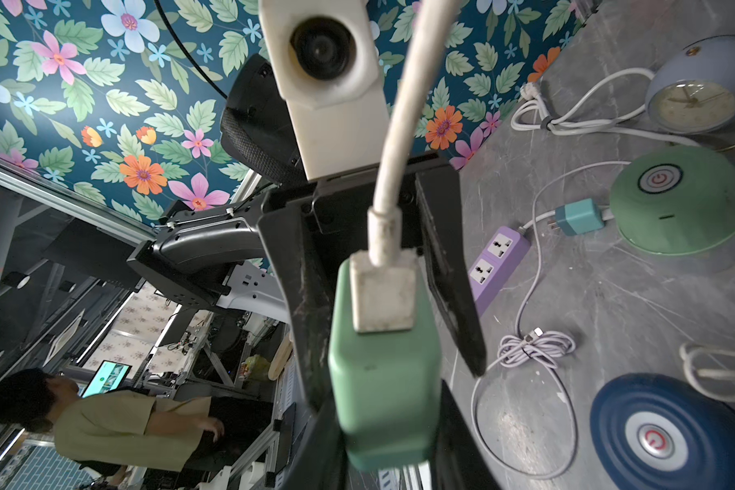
Quick one: fingertip distance to the green grinder at x=681, y=194? 29.1cm.
Quick one: fingertip distance to the purple power strip at x=506, y=249? 39.9cm.
